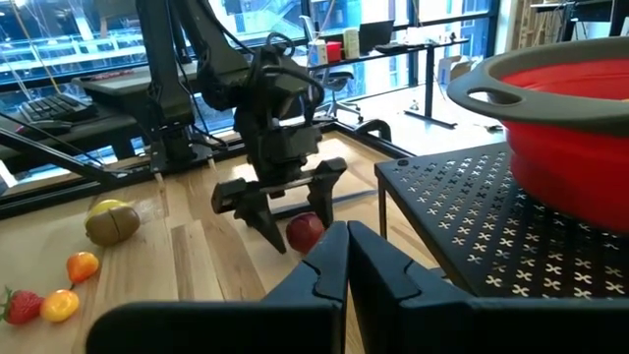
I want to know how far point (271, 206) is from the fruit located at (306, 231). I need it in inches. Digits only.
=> 5.7
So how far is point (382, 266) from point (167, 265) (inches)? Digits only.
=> 15.9
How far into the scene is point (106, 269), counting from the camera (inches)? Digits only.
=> 16.1
